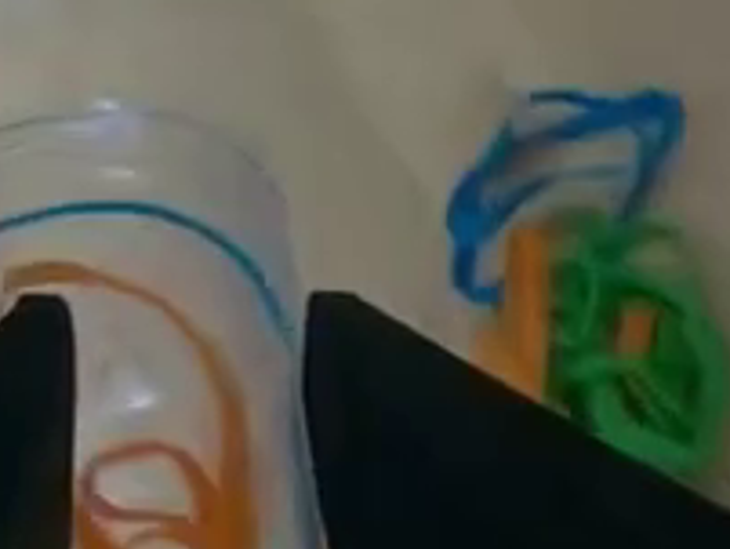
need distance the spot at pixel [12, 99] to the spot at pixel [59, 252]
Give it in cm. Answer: ~8.8 centimeters.
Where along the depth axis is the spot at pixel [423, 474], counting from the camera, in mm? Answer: ~87 millimeters.
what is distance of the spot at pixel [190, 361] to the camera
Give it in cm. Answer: ~42.8 centimeters.
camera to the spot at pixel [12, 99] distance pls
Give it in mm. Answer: ~522 millimeters.
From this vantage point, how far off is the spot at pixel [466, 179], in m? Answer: ~0.369 meters.
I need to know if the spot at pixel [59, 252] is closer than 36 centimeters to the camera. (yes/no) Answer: No.
